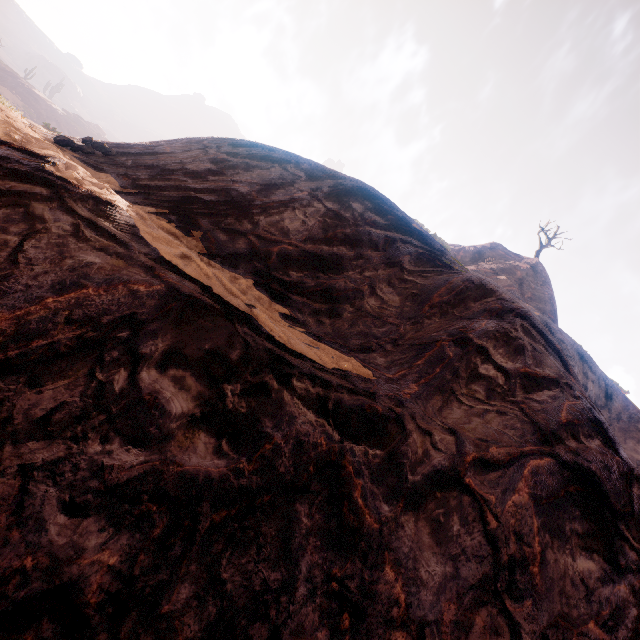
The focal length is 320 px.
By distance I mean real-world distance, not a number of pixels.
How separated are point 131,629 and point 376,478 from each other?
104cm

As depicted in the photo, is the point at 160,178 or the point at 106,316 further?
the point at 160,178

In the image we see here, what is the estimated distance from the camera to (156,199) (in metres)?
3.83

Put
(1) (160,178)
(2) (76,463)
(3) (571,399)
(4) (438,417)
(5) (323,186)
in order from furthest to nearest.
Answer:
(5) (323,186) > (1) (160,178) > (3) (571,399) > (4) (438,417) > (2) (76,463)

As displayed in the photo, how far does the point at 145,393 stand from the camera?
1.32 m

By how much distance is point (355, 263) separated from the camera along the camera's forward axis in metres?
4.01

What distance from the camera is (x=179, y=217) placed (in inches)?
133

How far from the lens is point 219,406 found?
143 centimetres

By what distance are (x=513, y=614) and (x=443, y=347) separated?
1.75 metres

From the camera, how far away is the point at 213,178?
4.74 metres

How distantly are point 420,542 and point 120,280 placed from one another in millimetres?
1833

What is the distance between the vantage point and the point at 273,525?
1.30m

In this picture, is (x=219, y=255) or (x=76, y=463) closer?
(x=76, y=463)

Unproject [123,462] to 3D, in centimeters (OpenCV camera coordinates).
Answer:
(-74, 54, 121)

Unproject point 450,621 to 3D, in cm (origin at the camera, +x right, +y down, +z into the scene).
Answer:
(54, 124, 131)

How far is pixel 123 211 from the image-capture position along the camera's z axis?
195 cm

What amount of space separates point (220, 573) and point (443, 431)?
1311 mm

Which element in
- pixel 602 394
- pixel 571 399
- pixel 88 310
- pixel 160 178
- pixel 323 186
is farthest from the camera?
pixel 602 394

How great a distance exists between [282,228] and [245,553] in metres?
3.40

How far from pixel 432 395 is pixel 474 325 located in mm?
1104

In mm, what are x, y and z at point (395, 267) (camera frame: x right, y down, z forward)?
(975, -678, 4133)

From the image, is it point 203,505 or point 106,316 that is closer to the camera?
point 203,505

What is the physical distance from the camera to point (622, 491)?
6.34 feet
